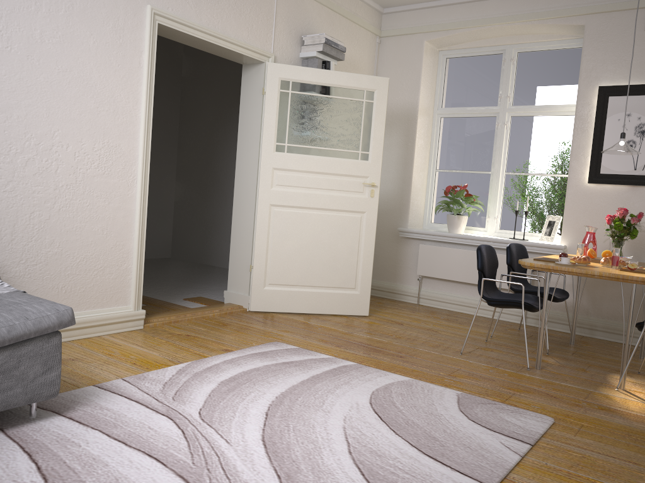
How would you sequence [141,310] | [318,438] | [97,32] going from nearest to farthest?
[318,438] → [97,32] → [141,310]

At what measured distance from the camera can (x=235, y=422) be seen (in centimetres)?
252

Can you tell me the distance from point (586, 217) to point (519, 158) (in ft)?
3.46

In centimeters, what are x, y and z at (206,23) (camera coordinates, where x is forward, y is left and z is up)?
(425, 105, 167)

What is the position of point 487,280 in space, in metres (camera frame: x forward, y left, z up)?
(4.00, -1.03, -0.27)

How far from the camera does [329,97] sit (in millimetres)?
4899

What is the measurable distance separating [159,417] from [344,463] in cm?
89

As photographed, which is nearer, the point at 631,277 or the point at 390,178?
the point at 631,277

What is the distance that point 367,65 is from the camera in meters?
6.11

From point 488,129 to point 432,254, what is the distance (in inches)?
58.4

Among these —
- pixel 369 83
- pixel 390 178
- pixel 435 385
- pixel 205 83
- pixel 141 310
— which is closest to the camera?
pixel 435 385

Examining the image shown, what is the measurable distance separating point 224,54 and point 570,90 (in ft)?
11.0

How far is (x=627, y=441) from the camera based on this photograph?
2.71m

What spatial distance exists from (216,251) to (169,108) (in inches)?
87.1

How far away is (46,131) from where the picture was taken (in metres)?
3.35

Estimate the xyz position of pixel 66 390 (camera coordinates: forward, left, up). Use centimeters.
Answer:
(277, 138, -74)

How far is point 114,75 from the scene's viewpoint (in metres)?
3.68

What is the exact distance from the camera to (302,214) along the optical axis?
194 inches

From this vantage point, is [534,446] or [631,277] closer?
[534,446]

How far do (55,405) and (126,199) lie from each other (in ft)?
5.54

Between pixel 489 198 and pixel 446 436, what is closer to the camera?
pixel 446 436

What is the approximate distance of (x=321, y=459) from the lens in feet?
7.32

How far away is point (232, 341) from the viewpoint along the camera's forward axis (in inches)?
155
